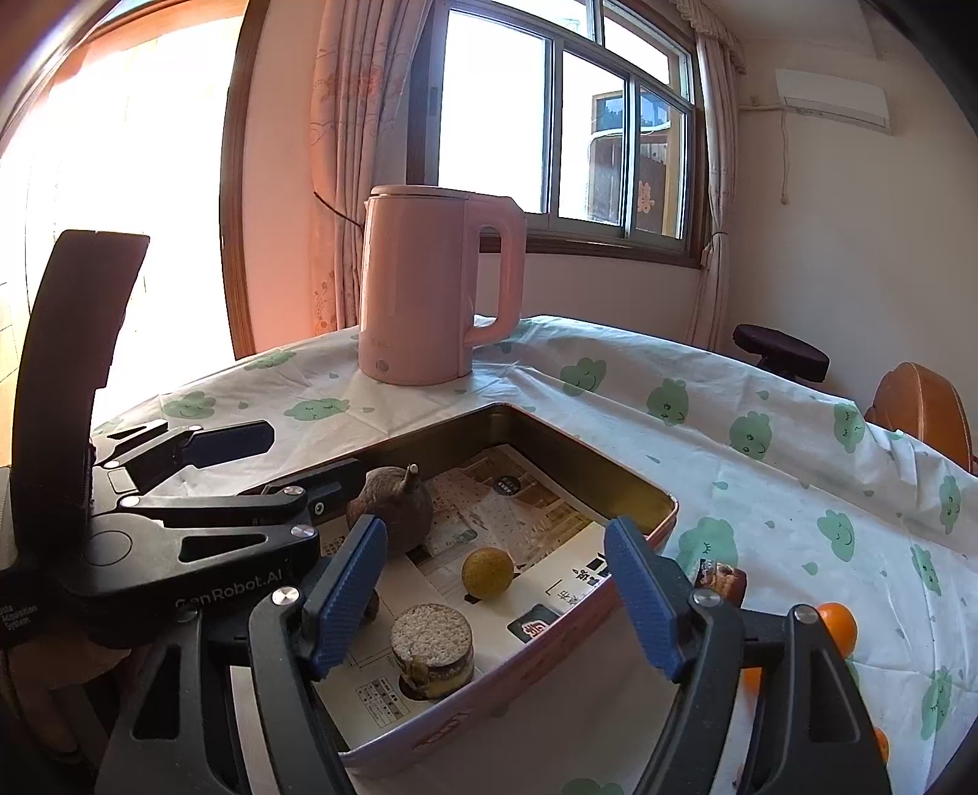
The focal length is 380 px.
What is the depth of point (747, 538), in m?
0.204
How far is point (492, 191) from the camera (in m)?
1.178
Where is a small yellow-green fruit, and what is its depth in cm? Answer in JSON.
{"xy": [487, 570], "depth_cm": 16.7}
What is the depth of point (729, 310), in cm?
201.6
